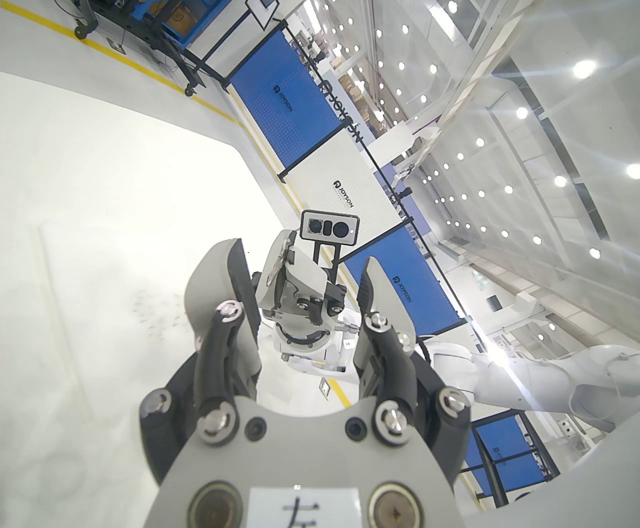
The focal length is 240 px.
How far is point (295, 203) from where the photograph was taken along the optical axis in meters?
3.370

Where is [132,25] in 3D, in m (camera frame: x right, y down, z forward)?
(-1.352, -1.805, 1.604)

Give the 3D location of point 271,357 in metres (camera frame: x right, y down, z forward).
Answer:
(-0.071, 0.170, 0.430)

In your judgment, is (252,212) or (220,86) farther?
(220,86)

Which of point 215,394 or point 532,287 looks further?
point 532,287

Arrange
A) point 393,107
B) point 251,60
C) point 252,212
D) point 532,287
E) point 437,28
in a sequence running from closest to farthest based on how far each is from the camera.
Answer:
point 252,212
point 251,60
point 437,28
point 532,287
point 393,107

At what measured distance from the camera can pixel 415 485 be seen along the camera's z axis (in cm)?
5.2

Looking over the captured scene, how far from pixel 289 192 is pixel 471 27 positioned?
419.6cm

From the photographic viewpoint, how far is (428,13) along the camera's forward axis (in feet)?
12.803

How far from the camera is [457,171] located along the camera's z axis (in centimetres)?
597.3

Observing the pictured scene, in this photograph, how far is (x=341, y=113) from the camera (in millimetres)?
2888

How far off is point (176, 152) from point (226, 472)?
55.2 centimetres

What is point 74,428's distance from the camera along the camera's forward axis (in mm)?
178

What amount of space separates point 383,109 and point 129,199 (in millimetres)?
7264

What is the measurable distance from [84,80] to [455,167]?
7013 mm

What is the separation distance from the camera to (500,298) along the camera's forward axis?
5603 mm

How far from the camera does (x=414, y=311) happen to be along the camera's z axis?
3302 millimetres

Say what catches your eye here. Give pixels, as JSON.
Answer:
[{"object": "key", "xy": [284, 257]}]
